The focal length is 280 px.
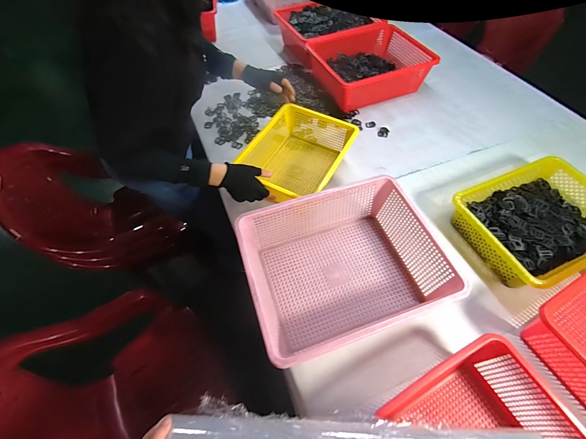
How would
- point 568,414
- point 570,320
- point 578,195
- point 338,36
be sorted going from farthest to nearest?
point 338,36, point 578,195, point 570,320, point 568,414

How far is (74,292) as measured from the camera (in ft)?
6.270

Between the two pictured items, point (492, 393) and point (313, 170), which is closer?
point (492, 393)

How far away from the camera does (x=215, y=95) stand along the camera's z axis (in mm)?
1018

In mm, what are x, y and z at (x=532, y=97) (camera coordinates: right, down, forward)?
(854, -435, 990)

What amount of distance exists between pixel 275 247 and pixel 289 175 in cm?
23.5

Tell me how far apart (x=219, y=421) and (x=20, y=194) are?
89.2cm

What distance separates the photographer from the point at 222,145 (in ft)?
2.865

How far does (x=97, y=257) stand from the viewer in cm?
75.5

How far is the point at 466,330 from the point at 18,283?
2.399 m

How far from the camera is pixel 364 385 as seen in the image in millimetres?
535

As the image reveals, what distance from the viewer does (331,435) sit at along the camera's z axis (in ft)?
1.177

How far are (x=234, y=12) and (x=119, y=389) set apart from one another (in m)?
1.588

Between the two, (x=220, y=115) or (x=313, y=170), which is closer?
(x=313, y=170)

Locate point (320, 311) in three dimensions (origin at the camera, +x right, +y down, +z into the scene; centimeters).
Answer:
(5.8, 19.8, 59.5)

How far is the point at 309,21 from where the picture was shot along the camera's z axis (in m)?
1.092

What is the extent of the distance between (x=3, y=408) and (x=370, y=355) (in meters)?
0.801

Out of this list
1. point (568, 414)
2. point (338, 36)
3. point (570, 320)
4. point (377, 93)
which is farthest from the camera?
point (338, 36)

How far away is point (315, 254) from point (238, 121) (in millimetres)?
550

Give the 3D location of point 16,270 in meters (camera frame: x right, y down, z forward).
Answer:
(-1.703, 0.312, 1.708)

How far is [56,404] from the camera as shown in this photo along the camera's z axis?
0.709 metres

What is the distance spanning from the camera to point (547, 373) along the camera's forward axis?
1.794 ft
